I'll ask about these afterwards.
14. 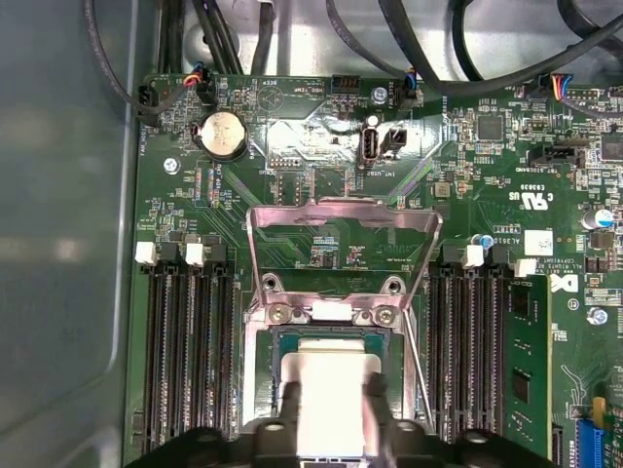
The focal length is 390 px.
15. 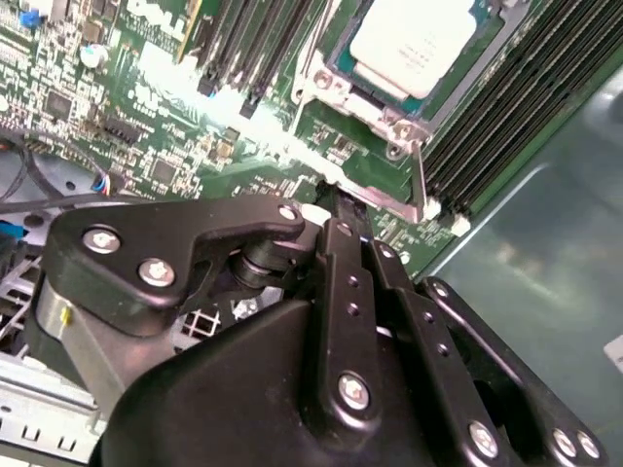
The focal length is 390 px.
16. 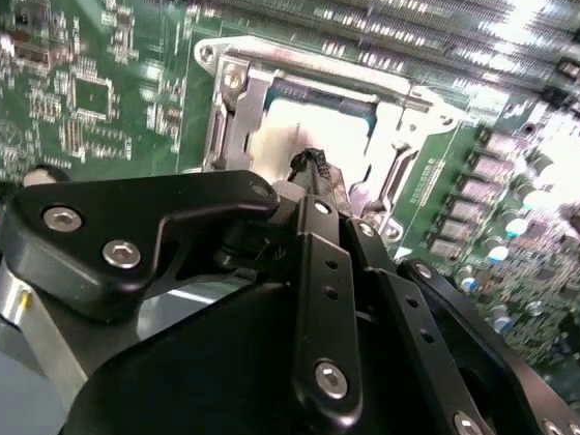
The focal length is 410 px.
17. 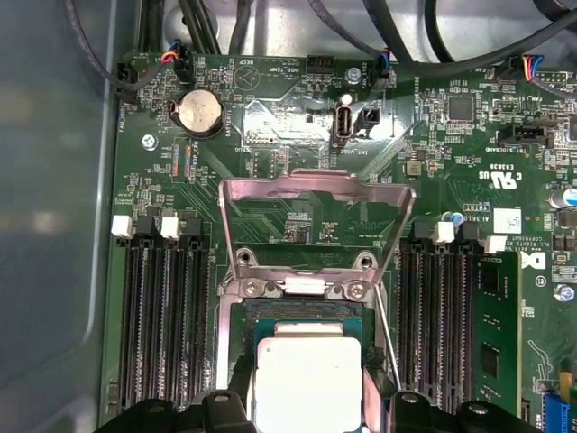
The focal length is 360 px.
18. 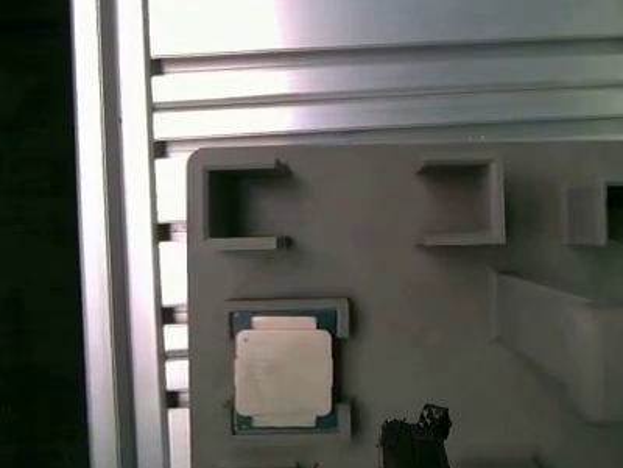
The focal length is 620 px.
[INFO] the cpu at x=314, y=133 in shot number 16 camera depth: 15.9 cm.
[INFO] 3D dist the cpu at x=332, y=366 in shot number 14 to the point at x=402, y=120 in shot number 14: 11.6 cm.
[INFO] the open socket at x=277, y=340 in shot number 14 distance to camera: 17.0 cm.
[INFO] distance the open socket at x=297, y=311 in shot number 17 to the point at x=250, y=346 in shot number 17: 2.7 cm.
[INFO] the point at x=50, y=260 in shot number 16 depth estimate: 6.7 cm.
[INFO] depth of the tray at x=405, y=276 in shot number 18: 28.9 cm.
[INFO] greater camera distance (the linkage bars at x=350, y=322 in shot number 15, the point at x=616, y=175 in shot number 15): The point at x=616, y=175 in shot number 15.
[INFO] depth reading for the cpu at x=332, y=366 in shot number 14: 16.5 cm.
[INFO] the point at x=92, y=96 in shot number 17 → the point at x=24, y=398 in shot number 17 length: 11.8 cm.
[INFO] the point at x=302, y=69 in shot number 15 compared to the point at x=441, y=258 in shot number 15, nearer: The point at x=302, y=69 in shot number 15.
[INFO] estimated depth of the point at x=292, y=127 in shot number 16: 15.9 cm.
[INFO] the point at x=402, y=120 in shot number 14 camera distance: 18.1 cm.
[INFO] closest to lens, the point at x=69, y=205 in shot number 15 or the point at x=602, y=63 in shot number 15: The point at x=602, y=63 in shot number 15.
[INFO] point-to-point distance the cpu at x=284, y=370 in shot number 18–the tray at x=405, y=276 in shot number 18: 7.0 cm.
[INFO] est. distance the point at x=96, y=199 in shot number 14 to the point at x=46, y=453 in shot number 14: 9.0 cm.
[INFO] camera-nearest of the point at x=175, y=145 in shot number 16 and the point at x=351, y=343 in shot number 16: The point at x=351, y=343 in shot number 16.
